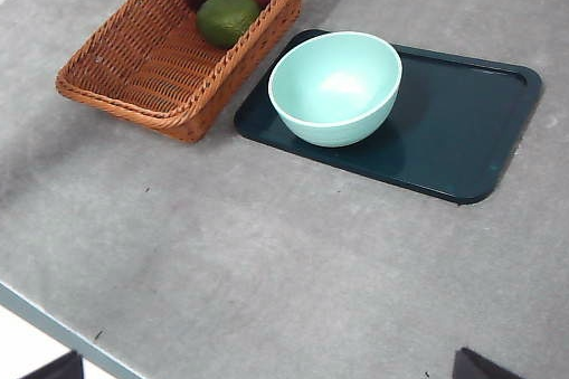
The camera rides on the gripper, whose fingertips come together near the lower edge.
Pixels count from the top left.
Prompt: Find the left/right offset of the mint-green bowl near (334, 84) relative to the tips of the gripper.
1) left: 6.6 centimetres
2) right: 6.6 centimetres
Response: 2

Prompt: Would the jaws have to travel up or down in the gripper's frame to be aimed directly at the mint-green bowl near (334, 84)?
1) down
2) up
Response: 2

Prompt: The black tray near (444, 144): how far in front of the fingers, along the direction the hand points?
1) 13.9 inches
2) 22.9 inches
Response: 1

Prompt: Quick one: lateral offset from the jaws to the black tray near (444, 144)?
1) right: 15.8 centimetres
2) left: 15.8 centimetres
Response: 1

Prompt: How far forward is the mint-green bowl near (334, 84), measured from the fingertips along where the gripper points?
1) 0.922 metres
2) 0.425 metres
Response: 2

